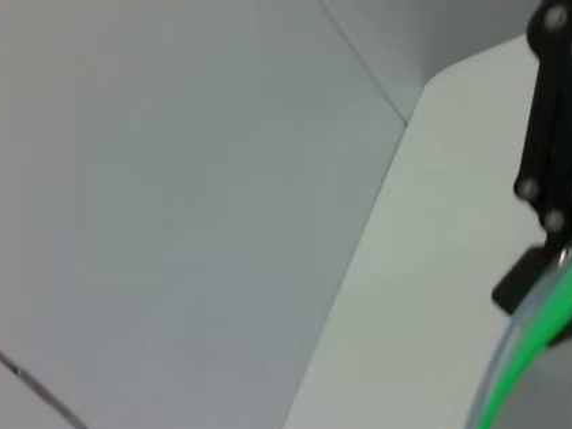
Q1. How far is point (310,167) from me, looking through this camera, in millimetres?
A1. 557 millimetres

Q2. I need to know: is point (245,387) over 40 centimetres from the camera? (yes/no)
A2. yes

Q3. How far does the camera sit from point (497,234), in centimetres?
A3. 45.2 centimetres

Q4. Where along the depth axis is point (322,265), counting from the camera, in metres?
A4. 0.556 metres

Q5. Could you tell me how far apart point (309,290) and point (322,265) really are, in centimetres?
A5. 2.2 centimetres

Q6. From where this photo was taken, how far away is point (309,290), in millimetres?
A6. 544 millimetres

